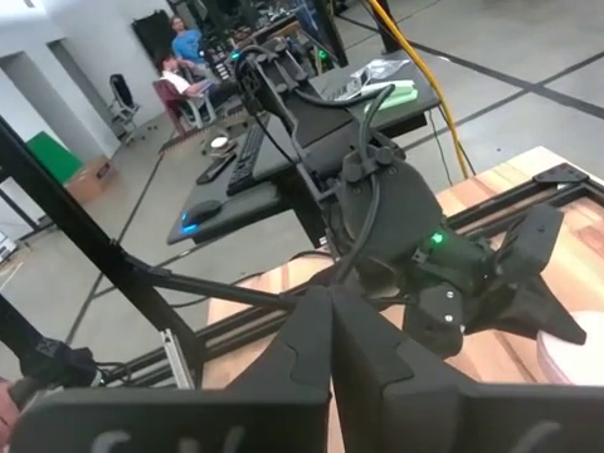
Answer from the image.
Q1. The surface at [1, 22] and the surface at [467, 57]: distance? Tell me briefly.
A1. I'd say 5.74 m.

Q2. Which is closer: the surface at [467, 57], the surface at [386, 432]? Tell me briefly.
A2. Pretty sure it's the surface at [386, 432].

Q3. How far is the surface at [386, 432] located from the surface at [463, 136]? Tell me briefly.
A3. ~2.82 m

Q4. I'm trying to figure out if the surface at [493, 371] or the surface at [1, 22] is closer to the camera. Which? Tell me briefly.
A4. The surface at [493, 371] is the nearer one.

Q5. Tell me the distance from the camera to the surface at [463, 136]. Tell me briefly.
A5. 2.62 m from the camera.

